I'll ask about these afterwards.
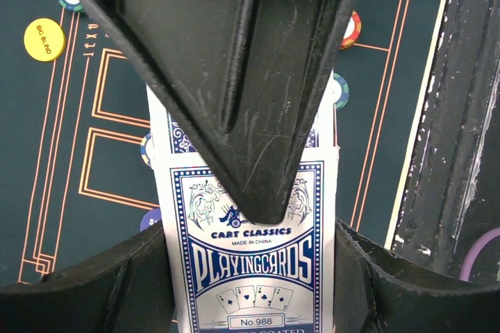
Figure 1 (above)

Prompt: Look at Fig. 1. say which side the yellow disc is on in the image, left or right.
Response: Left.

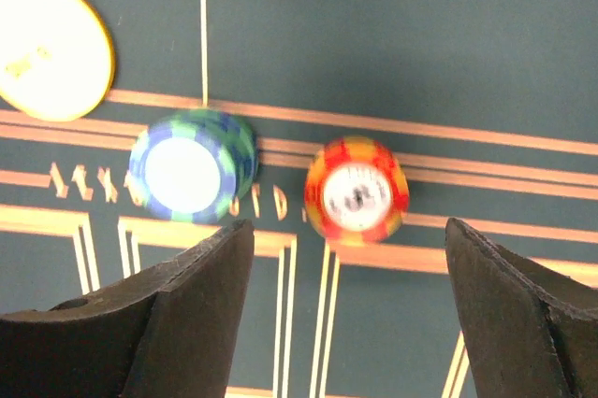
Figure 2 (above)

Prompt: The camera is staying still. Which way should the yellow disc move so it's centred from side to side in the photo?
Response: Right.

